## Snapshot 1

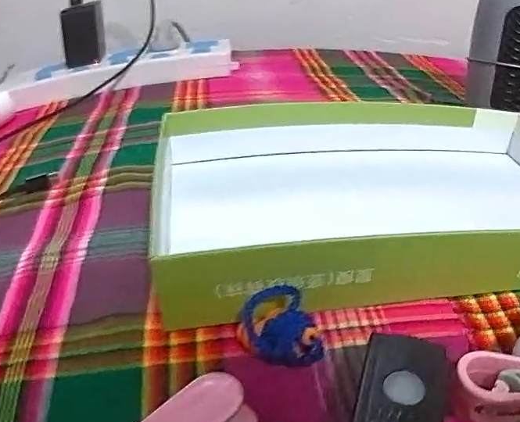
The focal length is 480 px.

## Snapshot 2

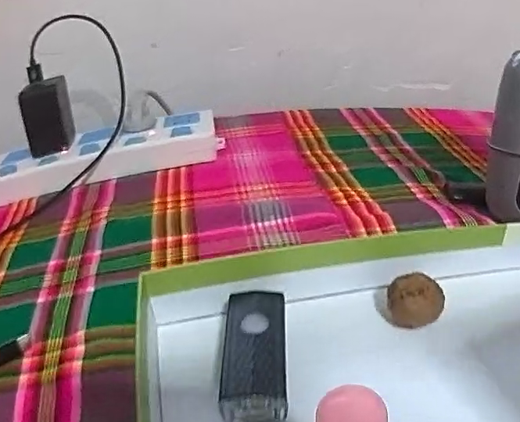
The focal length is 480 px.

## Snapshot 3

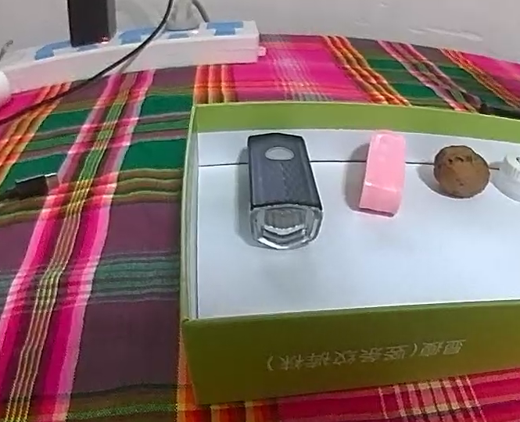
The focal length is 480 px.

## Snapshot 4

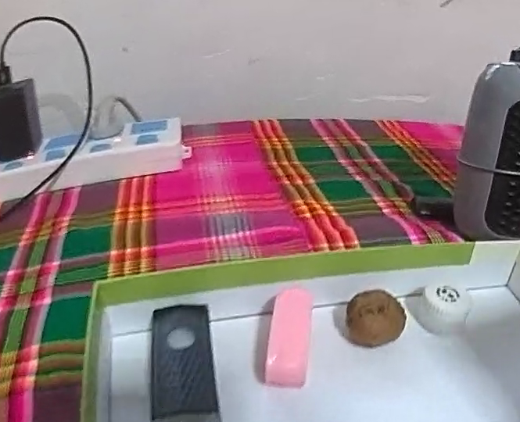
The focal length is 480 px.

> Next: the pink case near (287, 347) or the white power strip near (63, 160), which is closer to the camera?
pink case
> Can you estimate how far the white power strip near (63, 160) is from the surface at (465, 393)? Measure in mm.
348
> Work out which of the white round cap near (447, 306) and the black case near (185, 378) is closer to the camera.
black case
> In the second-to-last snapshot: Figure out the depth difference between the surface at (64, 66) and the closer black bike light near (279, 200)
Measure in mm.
211
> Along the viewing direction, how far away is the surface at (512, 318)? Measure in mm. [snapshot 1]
179
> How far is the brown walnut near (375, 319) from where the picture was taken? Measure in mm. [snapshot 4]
213
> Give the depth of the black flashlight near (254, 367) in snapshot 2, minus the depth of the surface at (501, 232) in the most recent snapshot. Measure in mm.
-105
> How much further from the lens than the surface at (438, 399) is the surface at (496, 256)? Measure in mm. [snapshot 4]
61
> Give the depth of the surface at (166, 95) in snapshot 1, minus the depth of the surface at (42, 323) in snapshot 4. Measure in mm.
181
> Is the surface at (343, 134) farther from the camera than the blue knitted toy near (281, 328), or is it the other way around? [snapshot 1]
surface at (343, 134)
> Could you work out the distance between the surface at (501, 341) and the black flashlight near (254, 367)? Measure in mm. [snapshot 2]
128
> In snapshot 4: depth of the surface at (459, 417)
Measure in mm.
184
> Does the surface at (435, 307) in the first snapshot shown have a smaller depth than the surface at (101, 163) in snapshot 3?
yes
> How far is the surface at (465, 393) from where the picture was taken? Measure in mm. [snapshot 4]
196
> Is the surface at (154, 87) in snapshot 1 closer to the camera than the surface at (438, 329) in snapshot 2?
no
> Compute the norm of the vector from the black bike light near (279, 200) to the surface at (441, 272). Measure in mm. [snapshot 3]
71
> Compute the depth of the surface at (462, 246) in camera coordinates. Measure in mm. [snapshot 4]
247
